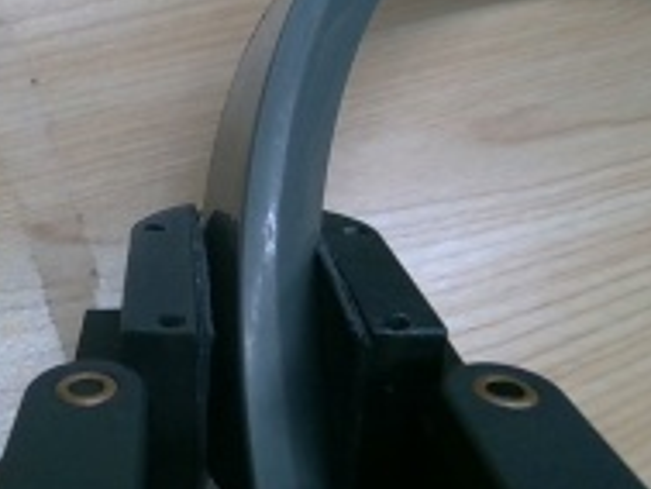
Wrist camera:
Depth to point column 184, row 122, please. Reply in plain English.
About 13.4 cm.
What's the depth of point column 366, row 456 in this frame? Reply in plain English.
That's 7.8 cm.
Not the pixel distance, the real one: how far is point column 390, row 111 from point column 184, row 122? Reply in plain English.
roughly 4.3 cm
